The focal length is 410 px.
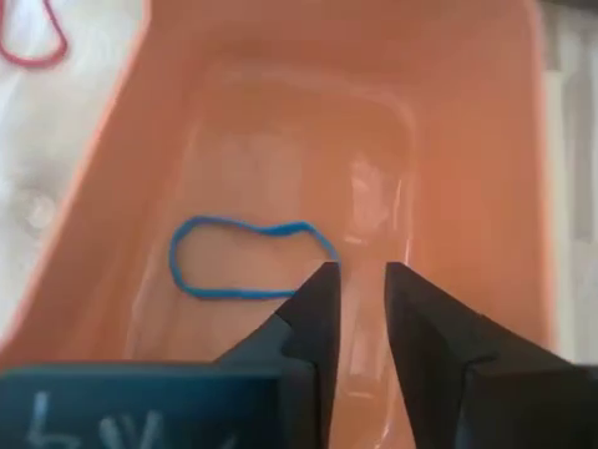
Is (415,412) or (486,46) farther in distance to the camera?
(486,46)

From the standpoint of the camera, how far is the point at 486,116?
0.513 ft

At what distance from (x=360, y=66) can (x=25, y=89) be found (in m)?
0.16

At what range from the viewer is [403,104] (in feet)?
0.69

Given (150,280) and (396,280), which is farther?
(150,280)

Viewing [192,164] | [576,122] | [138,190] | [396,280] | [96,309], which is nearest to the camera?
[396,280]

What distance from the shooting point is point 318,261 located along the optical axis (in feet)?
0.59

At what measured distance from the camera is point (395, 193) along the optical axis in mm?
195

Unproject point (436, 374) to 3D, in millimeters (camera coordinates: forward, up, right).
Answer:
(69, -26, 24)

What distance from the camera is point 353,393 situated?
161 millimetres

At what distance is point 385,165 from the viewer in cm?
20.0

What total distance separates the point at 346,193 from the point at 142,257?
0.10 m

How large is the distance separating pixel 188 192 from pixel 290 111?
2.58 inches

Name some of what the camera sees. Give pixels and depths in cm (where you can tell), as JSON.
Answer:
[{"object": "blue rubber band", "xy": [244, 260]}, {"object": "orange bin", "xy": [470, 187], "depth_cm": 15.9}]

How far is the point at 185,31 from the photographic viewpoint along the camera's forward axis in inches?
6.90

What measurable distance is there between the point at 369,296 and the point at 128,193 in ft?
0.35

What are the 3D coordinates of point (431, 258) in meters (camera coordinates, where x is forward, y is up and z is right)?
(0.176, -0.015, 0.059)

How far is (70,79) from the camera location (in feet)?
0.67
